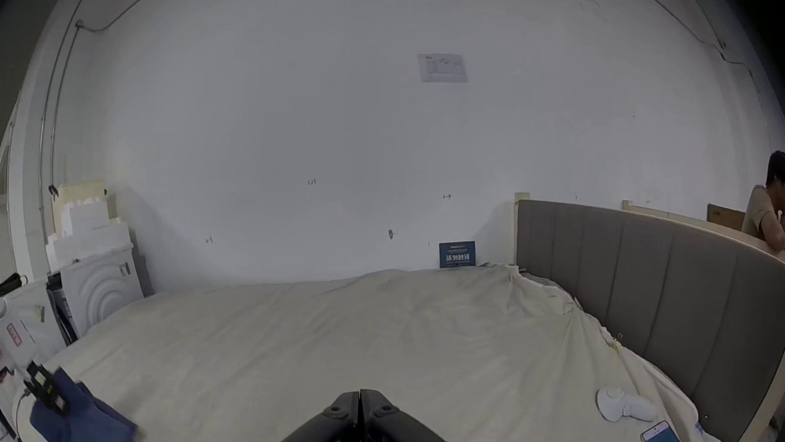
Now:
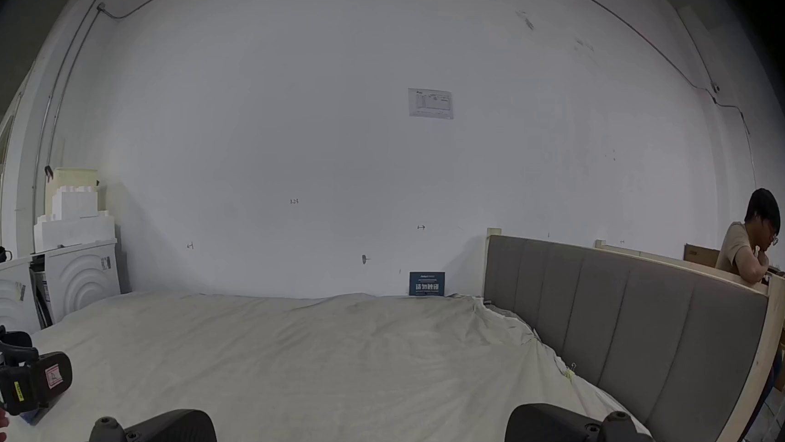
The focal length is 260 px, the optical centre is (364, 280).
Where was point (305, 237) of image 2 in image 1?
[327, 217]
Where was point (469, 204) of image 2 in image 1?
[494, 169]
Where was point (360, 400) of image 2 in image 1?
[410, 387]
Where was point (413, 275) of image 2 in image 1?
[442, 246]
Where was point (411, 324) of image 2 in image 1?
[449, 298]
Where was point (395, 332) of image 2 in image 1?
[434, 309]
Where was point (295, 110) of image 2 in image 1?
[301, 87]
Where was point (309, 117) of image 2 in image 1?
[316, 92]
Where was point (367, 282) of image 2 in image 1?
[396, 257]
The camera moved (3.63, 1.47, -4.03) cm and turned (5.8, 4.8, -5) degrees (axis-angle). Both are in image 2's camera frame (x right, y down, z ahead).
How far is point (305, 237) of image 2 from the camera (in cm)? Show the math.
In image 1: (327, 217)
Lens distortion: small
Without the rotation = (327, 217) rotated by (-5.8, -4.8, 5) degrees = (310, 240)
Shift in x = 310 − 305 = 5 px, too small to triangulate
Estimated depth ≈ 122.0 cm
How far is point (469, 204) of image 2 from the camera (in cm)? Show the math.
In image 1: (494, 169)
Lens distortion: too large to triangulate
Estimated depth ≈ 116.9 cm
